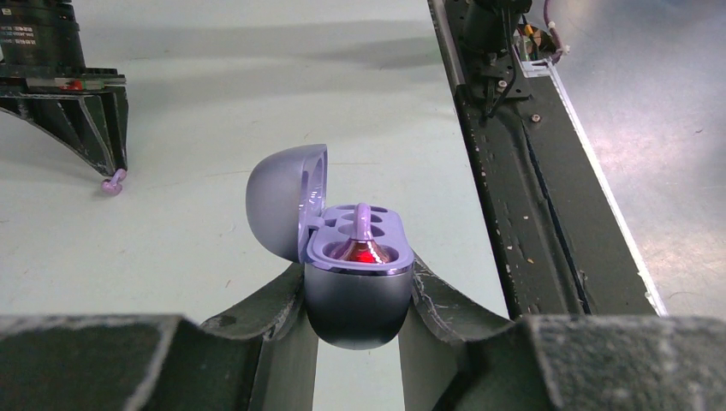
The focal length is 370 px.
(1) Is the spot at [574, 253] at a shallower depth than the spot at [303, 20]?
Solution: yes
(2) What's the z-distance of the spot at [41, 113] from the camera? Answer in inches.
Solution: approx. 13.3 inches
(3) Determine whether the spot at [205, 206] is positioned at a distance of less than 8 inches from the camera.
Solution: no
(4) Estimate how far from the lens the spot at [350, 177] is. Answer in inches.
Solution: approx. 15.1 inches
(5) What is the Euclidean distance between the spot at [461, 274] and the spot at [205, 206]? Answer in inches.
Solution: approx. 10.0 inches
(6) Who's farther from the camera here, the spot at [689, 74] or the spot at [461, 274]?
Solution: the spot at [689, 74]
